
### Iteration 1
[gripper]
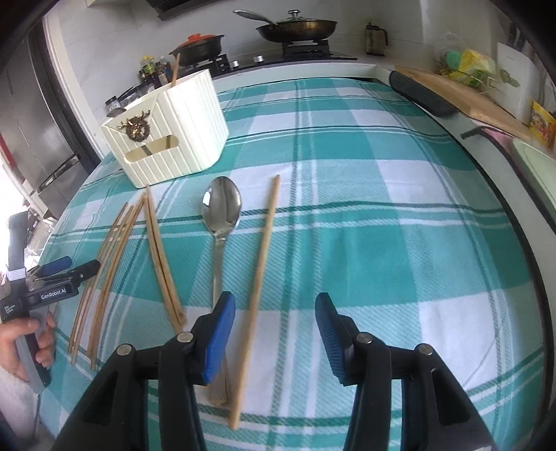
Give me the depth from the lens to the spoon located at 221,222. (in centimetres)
Roughly 19.2 centimetres
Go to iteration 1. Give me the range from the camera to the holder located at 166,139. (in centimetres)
Roughly 22.4 centimetres

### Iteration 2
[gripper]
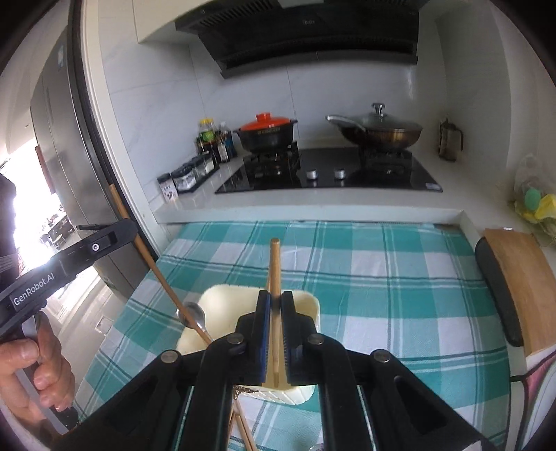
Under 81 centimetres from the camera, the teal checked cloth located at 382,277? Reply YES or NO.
YES
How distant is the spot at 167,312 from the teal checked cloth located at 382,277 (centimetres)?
Roughly 46.9 centimetres
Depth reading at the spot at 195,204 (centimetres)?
Roughly 69.4 centimetres
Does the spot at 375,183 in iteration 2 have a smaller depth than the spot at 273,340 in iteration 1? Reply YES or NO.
NO
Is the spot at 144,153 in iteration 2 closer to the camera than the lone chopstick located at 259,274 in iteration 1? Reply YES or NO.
NO
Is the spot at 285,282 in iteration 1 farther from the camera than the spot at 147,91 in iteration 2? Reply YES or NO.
NO
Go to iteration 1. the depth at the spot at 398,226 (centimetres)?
Roughly 16.4 centimetres
